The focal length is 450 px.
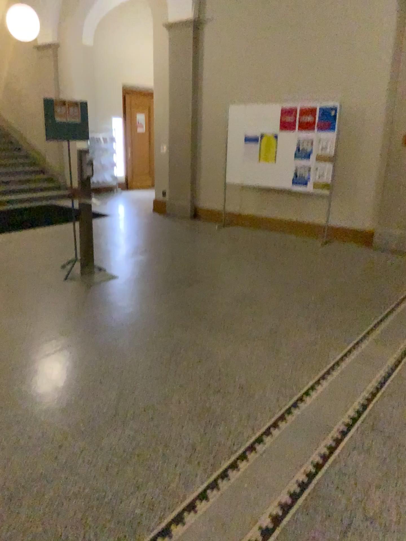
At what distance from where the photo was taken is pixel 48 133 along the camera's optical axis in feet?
15.0

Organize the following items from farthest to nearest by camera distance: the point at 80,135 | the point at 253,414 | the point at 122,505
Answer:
the point at 80,135
the point at 253,414
the point at 122,505

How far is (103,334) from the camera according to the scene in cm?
362

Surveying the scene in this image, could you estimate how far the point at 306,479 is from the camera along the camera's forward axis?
2123 mm

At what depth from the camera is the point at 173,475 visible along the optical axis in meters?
2.12

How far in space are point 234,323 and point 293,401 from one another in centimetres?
122

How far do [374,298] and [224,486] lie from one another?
3.10 m

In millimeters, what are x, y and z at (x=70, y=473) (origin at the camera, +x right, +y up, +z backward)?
(-619, -977, -2109)

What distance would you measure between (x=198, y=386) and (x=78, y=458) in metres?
0.92

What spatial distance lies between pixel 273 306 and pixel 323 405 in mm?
1652

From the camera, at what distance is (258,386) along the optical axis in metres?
2.92

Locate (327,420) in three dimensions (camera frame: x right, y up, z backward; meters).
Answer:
(0.72, -0.89, -2.58)

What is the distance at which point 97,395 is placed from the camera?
2.75m

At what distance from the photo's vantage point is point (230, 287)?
4.79 metres

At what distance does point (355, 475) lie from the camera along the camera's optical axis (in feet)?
7.10

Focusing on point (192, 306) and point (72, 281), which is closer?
point (192, 306)

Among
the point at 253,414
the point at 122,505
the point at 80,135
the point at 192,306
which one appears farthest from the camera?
the point at 80,135

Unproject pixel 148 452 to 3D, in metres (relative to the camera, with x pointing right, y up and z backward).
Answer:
(-0.27, -0.94, -2.27)

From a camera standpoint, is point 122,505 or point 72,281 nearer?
point 122,505

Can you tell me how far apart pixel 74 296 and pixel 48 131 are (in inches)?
67.1

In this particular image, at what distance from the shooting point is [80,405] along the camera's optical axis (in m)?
2.64

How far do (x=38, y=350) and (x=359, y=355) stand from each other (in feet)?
7.78
